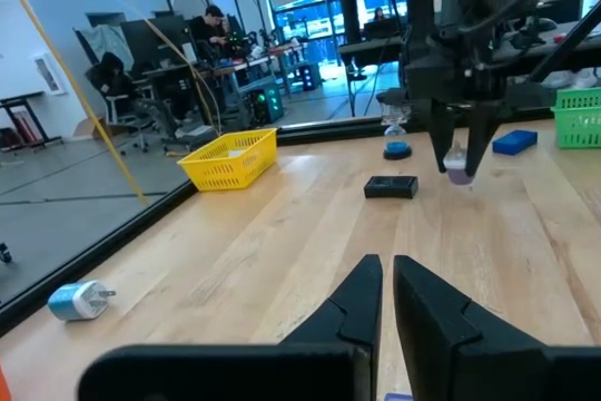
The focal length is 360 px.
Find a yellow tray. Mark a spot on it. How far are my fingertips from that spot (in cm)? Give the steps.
Where the fingertips would meet: at (384, 267), depth ≈ 11.0 cm
Yellow tray: at (226, 165), depth ≈ 54.0 cm
Ahead = object depth − fingertip depth = 54.0 − 11.0 = 43.0 cm
Right of the fingertips ≈ -19.7 cm
Down from the fingertips ≈ -7.7 cm
Straight-line distance = √(ahead² + right² + down²) = √(43.0² + (-19.7)² + (-7.7)²) = 47.9 cm
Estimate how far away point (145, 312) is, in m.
0.325
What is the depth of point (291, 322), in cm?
28.1
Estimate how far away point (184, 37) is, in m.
3.632
